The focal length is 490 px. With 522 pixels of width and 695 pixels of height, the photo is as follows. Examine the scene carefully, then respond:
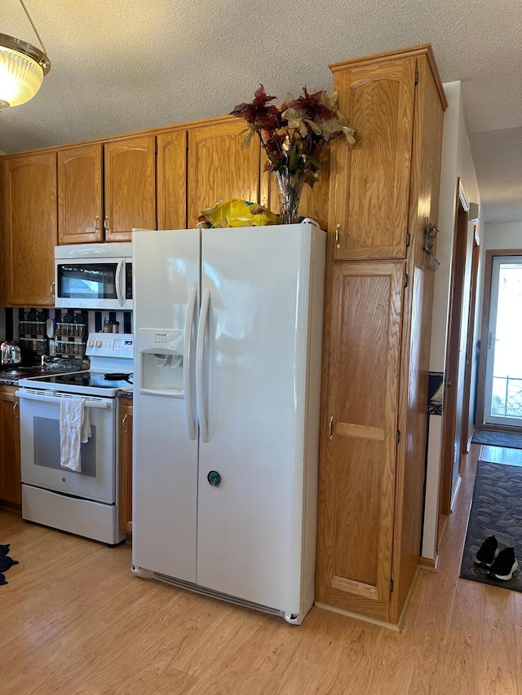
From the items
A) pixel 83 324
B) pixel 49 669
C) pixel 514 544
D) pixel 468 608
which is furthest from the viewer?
pixel 83 324

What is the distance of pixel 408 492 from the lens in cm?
221

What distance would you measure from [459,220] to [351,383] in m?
1.67

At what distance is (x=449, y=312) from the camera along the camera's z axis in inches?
105

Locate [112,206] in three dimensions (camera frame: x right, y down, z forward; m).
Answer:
(-0.94, -0.89, 3.08)

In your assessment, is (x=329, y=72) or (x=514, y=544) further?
(x=514, y=544)

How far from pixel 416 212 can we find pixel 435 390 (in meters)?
1.00

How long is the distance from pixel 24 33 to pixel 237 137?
3.52 ft

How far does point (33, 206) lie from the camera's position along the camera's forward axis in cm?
341

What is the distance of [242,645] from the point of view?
6.59ft

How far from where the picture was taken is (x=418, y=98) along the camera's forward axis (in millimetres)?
1976

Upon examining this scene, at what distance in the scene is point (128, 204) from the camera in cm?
301

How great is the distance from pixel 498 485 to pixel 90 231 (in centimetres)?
371

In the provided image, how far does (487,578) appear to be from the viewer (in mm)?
2580

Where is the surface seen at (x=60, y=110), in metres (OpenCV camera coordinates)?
(-1.20, -1.43, 2.92)

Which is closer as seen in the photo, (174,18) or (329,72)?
(174,18)

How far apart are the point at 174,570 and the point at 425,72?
98.4 inches

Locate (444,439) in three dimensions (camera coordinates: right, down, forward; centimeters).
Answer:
(120, 60, 318)

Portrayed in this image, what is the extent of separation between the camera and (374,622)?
217 cm

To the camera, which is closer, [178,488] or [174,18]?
[174,18]

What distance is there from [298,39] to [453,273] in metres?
1.49

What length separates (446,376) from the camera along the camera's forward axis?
283 centimetres

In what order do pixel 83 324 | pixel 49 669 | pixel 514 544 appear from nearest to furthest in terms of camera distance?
pixel 49 669 → pixel 514 544 → pixel 83 324
